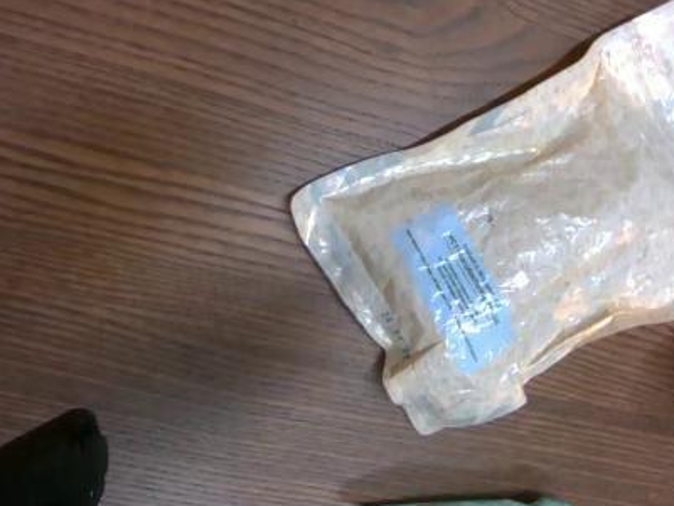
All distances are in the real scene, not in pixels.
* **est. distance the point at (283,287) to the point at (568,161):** 0.156 metres
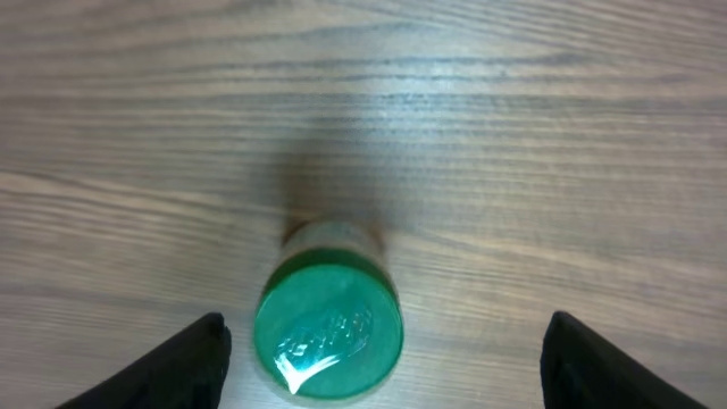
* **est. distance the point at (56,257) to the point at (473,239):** 0.266 metres
